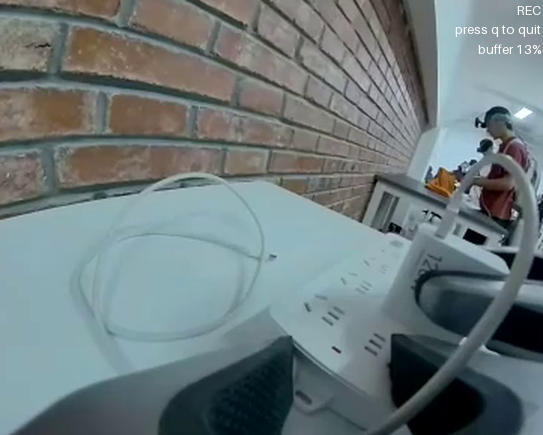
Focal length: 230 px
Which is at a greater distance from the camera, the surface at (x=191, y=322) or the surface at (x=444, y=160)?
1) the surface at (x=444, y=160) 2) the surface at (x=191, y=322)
1
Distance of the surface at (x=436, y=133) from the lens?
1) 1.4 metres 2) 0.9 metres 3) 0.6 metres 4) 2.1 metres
4
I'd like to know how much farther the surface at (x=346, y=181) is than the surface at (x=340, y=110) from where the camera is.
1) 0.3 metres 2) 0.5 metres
1
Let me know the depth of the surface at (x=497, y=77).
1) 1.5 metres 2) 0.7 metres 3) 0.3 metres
1
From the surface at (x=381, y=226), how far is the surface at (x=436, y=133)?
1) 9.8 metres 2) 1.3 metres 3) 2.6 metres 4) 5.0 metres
2
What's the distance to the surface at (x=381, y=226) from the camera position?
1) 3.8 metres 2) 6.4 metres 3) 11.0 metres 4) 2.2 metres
4
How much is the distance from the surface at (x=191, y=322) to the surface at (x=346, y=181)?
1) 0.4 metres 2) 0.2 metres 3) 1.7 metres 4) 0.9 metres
4
